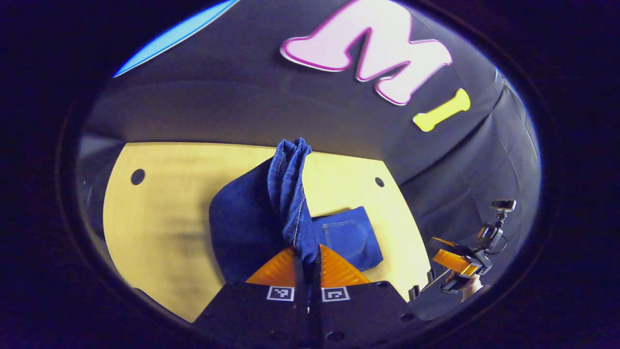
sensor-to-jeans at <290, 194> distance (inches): 5.0
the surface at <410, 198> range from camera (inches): 32.7
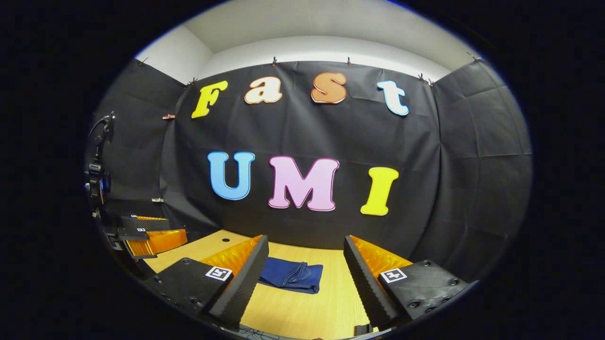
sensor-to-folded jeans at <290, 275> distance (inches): 20.0
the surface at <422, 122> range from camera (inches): 27.7
